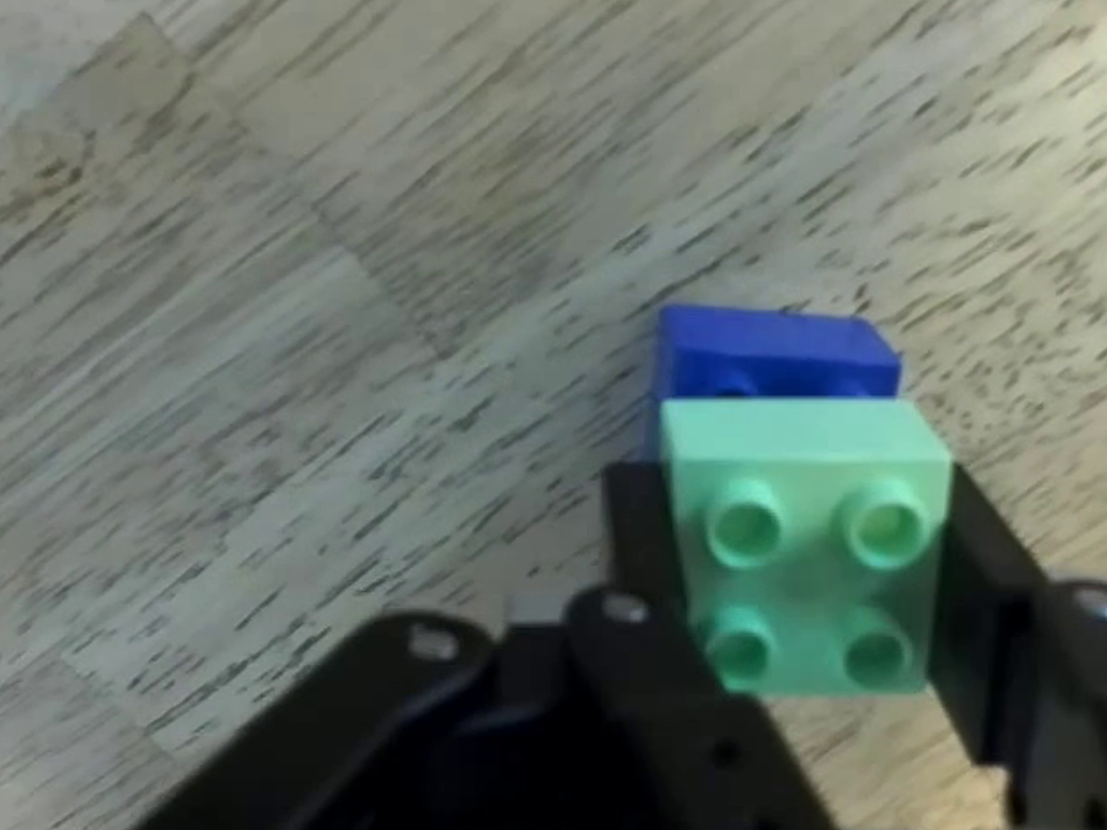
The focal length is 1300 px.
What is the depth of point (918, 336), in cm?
19.2
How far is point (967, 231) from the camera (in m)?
0.186
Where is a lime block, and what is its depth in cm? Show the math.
Position in the image: (811, 579)
Opposite edges: (807, 399), (807, 692)
Span in the image = 692 - 399 = 293 px
Actual span ≈ 3.5 cm
Depth = focal length * actual span / span in the image = 1300 * 3.5 / 293 = 15.5 cm
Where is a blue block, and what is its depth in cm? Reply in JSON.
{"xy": [774, 348], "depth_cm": 17.3}
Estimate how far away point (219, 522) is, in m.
0.200
